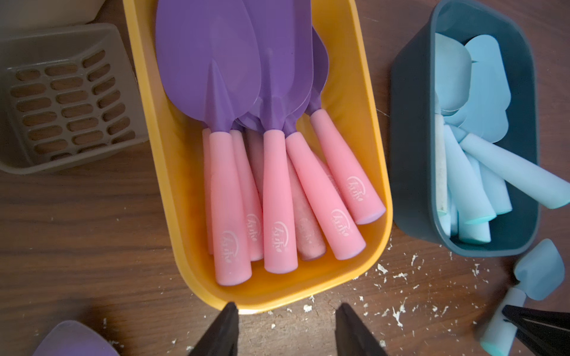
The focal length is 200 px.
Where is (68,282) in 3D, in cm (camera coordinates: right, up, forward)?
(-17.1, -7.2, 15.7)

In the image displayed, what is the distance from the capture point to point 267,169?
0.160 meters

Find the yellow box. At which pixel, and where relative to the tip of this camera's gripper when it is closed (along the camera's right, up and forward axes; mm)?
[166,173], offset (-72, 57, 26)

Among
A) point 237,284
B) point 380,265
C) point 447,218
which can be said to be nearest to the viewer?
point 237,284

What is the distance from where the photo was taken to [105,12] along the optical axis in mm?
172

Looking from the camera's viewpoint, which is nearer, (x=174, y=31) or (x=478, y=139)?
(x=174, y=31)

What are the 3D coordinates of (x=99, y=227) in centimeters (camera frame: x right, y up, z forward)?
(-15.3, -3.2, 16.4)

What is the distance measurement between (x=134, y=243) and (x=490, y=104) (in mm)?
414

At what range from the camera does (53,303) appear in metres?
0.153

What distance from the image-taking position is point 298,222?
0.557ft

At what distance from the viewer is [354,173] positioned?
165 mm

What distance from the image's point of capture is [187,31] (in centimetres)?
14.5

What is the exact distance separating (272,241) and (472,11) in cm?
31.2

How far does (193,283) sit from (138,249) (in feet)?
0.283

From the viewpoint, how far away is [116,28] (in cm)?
15.9

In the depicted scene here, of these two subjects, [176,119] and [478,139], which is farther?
[478,139]

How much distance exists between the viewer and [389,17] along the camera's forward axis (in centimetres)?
26.9

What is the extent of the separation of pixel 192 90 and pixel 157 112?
39mm
